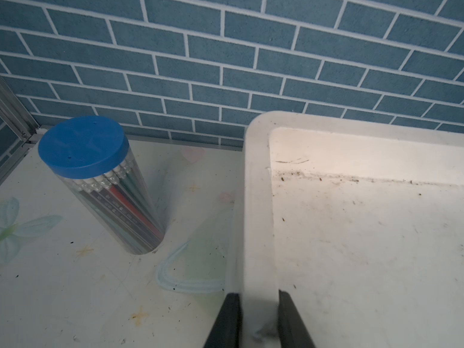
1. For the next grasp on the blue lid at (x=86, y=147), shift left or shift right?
Left.
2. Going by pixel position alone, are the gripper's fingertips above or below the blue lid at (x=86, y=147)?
Below.
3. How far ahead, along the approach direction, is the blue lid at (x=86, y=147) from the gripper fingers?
118 millimeters.
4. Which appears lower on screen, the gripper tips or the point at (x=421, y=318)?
The point at (x=421, y=318).
